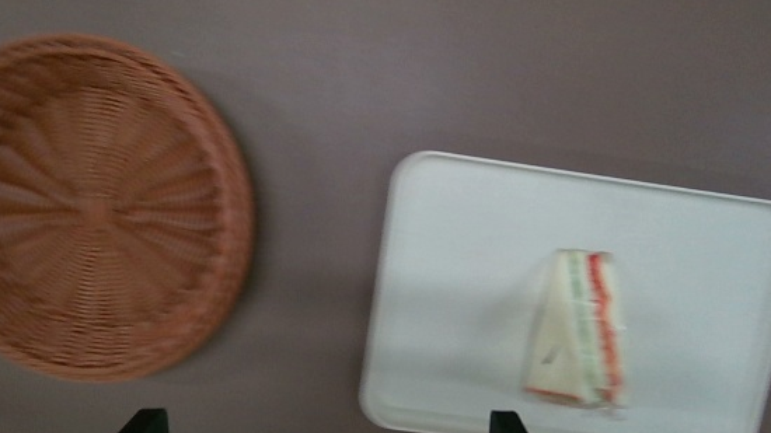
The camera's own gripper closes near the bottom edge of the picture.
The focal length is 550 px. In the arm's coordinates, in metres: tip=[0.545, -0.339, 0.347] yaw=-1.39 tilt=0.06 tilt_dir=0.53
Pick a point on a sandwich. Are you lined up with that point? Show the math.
Sandwich: at (582, 346)
Going straight down, the gripper lands at: (366, 258)
Offset right in the picture ~ 0.178 m
Offset up in the picture ~ -0.065 m
Picture right, in the arm's axes = (cos(yaw), sin(yaw)) = (cos(-1.39), sin(-1.39)) = (0.180, -0.984)
Picture up, in the arm's axes = (-sin(yaw), cos(yaw)) = (0.984, 0.180)
Move = offset right * picture right + offset up * picture up = 0.178 * (0.180, -0.984) + (-0.065) * (0.984, 0.180) = (-0.032, -0.187) m
Target = tip + move = (0.545, -0.339) + (-0.032, -0.187) = (0.513, -0.526) m
Length of the move = sqrt((-0.032)**2 + (-0.187)**2) = 0.190 m
Lined up (within 0.02 m)? 0.190 >= 0.02, so no
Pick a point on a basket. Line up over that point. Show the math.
Basket: at (76, 202)
Going straight down, the gripper lands at: (366, 258)
Offset right in the picture ~ -0.264 m
Offset up in the picture ~ 0.055 m
Picture right, in the arm's axes = (cos(yaw), sin(yaw)) = (cos(-1.39), sin(-1.39)) = (0.180, -0.984)
Picture up, in the arm's axes = (-sin(yaw), cos(yaw)) = (0.984, 0.180)
Move = offset right * picture right + offset up * picture up = -0.264 * (0.180, -0.984) + 0.055 * (0.984, 0.180) = (0.007, 0.270) m
Target = tip + move = (0.545, -0.339) + (0.007, 0.270) = (0.552, -0.069) m
Length of the move = sqrt(0.007**2 + 0.270**2) = 0.270 m
Lined up already (within 0.02 m)? 0.270 >= 0.02, so no
